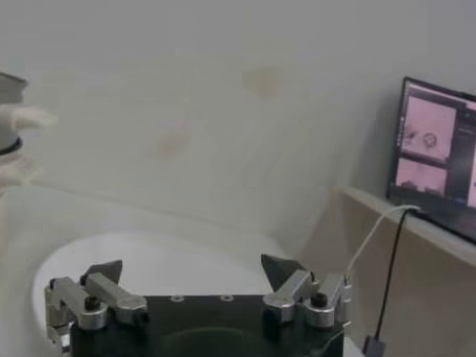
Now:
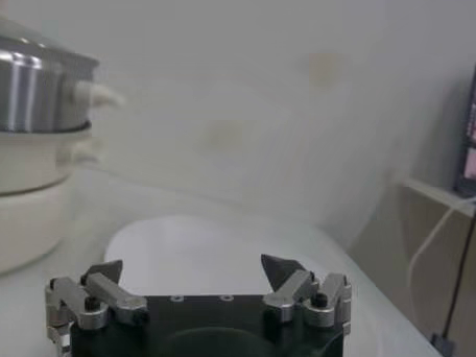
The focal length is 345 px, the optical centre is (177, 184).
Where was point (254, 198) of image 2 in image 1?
[204, 210]
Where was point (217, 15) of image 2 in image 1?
[162, 31]
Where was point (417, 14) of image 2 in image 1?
[349, 34]
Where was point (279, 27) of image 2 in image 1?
[222, 44]
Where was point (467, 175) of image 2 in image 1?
[398, 184]
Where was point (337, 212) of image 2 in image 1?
[284, 220]
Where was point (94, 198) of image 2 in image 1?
[39, 216]
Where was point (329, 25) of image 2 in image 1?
[269, 43]
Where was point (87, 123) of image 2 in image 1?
[17, 143]
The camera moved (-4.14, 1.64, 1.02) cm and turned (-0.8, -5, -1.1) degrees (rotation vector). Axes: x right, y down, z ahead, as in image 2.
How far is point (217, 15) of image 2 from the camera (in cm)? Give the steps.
In image 1: (162, 31)
Lens distortion: small
Corrected for the turn = (162, 31) rotated by (0.8, 5, 1.1) degrees = (195, 25)
Shift in x = 195 - 217 = -22 px
Pixels from centre = 195 - 177 = 18 px
Depth = (focal length * move right - pixels from centre * move ahead) / shift = (345 * (-4.14) - 18 * 1.02) / (-22) = (-1428.3 - 18.36) / (-22) = -1446.66 / (-22) = 65.8 cm
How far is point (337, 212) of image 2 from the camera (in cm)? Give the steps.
In image 1: (284, 220)
Lens distortion: small
Corrected for the turn = (284, 220) rotated by (0.8, 5, 1.1) degrees = (317, 219)
Shift in x = 317 - 337 = -20 px
Pixels from centre = 317 - 177 = 140 px
Depth = (focal length * move right - pixels from centre * move ahead) / shift = (345 * (-4.14) - 140 * 1.02) / (-20) = (-1428.3 - 142.8) / (-20) = -1571.1 / (-20) = 78.6 cm
